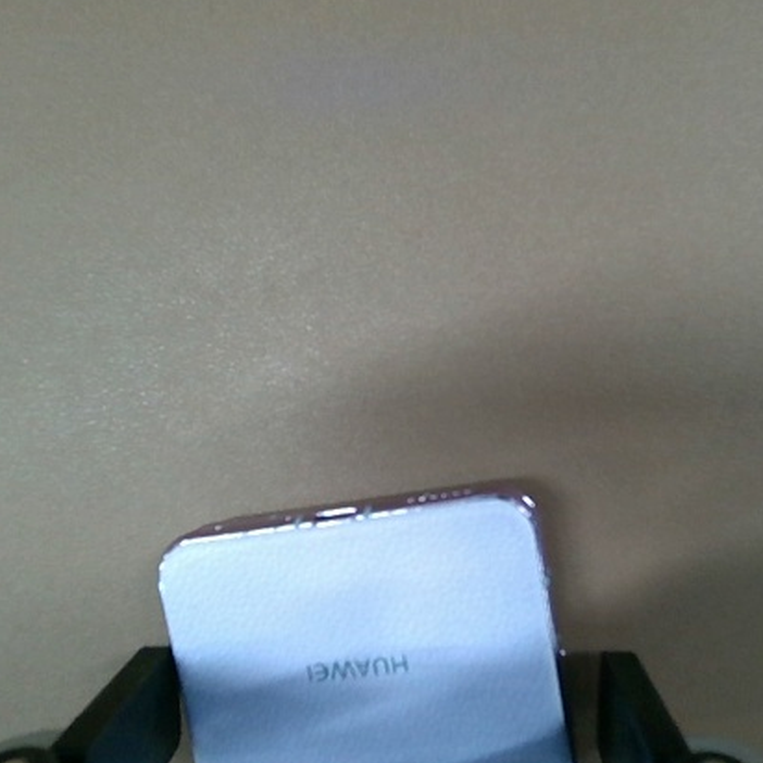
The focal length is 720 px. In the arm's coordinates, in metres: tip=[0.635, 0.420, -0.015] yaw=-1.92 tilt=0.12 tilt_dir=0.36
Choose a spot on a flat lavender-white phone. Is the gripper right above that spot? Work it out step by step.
Flat lavender-white phone: at (373, 686)
Going straight down, the gripper lands at: (396, 669)
Error right in the picture ~ -0.001 m
Error up in the picture ~ 0.007 m, ignoring height (the point only appears below the landing spot because of the viewpoint)
Picture right, in the arm's axes = (cos(yaw), sin(yaw)) = (cos(-1.92), sin(-1.92)) = (-0.342, -0.940)
Picture up, in the arm's axes = (-sin(yaw), cos(yaw)) = (0.940, -0.342)
Move = error right * picture right + error up * picture up = -0.001 * (-0.342, -0.940) + 0.007 * (0.940, -0.342) = (0.007, -0.001) m
New position = tip + move = (0.635, 0.420) + (0.007, -0.001) = (0.642, 0.419) m
Distance to move = sqrt(0.007**2 + (-0.001)**2) = 0.007 m
Lined up (within 0.02 m)? 0.007 < 0.02, so yes
